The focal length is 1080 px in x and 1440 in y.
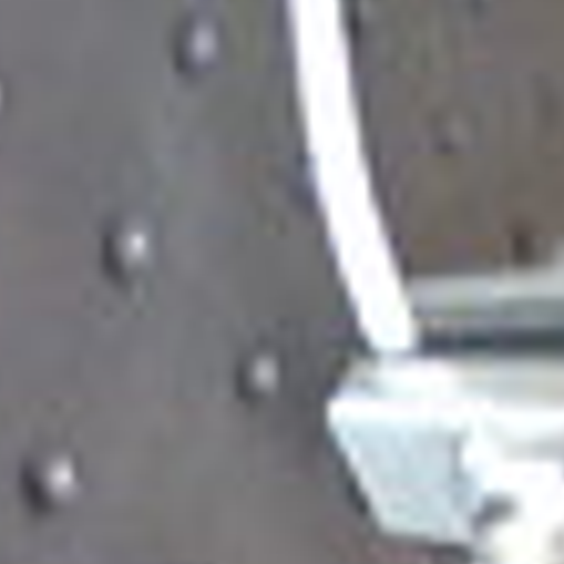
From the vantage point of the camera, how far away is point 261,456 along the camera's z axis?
0.483 ft

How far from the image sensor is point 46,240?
0.416 ft

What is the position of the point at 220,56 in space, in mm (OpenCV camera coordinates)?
(-8, -23, 148)

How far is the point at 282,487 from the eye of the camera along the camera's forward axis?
149 mm

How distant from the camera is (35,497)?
0.127m

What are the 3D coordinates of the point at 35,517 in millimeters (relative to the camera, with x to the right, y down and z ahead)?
(-30, 21, 127)

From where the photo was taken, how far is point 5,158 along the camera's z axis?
0.124 metres

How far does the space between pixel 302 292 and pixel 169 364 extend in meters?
0.026

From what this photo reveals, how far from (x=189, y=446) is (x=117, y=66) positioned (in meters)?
0.038

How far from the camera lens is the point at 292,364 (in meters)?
0.153

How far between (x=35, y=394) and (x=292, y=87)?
0.055 meters

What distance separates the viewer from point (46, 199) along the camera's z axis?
127mm

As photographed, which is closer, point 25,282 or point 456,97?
point 25,282

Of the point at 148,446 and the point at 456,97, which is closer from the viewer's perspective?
the point at 148,446

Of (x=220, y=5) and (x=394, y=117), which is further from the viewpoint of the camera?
(x=394, y=117)

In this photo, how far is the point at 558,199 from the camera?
0.674 ft

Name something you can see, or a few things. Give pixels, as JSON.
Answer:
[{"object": "clip", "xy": [538, 415]}, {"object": "cable", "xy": [333, 128]}]

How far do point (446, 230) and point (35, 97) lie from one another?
7.8cm
